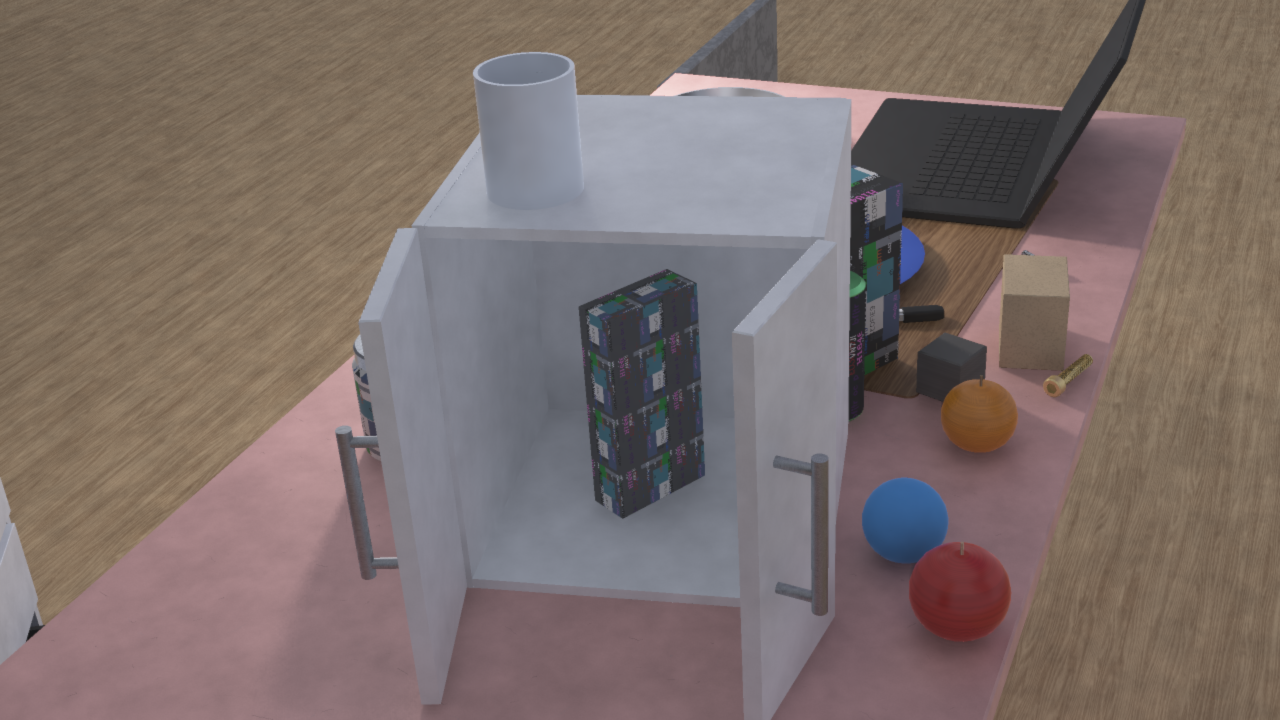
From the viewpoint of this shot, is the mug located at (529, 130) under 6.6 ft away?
yes
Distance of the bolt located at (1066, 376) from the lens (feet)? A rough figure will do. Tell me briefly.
I'd say 5 ft.
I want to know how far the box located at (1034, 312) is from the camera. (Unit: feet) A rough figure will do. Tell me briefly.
I'd say 5 ft.
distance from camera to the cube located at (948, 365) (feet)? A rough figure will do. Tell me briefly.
It's about 5 ft away.
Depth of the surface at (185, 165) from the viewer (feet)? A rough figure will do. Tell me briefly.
Roughly 14 ft from the viewpoint.
